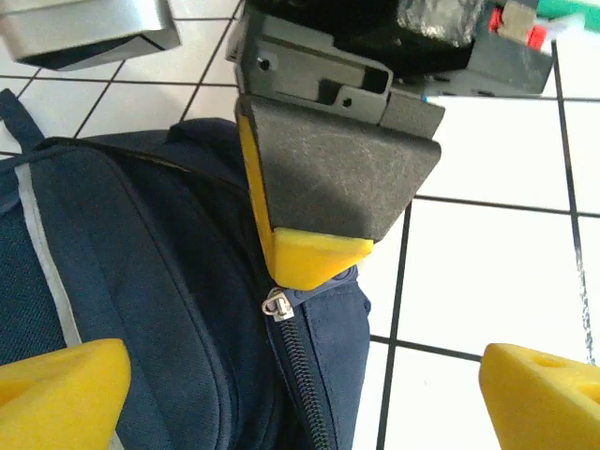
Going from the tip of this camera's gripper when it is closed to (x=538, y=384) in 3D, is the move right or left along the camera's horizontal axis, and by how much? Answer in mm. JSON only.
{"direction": "right", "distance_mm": 46}

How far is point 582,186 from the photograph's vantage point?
0.24m

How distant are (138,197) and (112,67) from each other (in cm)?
26.2

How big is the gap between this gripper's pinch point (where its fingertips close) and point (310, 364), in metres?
0.06

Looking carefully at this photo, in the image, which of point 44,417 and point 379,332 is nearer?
point 44,417

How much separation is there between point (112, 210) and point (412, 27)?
0.570 feet

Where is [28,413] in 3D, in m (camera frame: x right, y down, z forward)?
(-0.045, 0.031, 0.062)

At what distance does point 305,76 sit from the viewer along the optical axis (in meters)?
0.10

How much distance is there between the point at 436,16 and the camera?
0.242ft

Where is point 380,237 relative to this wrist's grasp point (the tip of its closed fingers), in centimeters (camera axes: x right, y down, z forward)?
(2.4, -3.1, 2.1)

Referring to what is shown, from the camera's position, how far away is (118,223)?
0.624ft

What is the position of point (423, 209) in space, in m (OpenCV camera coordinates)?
(0.084, -0.012, 0.249)

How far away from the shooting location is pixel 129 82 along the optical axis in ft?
1.20

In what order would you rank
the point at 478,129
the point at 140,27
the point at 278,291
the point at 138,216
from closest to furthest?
the point at 140,27
the point at 278,291
the point at 138,216
the point at 478,129

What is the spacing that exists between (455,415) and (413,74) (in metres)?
0.17

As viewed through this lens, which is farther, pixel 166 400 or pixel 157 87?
pixel 157 87

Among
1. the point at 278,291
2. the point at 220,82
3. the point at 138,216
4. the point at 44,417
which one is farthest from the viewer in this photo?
the point at 220,82

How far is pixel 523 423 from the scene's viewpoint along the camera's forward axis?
3.07 inches

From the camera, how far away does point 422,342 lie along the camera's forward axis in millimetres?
209

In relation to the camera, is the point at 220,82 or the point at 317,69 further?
the point at 220,82

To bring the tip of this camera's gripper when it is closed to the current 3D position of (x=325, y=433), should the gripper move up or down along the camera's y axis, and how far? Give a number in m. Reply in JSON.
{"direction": "down", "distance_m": 0.046}

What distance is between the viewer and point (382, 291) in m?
0.23

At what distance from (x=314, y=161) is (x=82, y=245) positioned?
5.68 inches

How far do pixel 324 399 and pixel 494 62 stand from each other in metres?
0.13

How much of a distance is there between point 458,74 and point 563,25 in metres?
0.31

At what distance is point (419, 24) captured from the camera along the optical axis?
0.241ft

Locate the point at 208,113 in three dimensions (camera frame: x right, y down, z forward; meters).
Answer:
(-0.079, -0.100, 0.325)
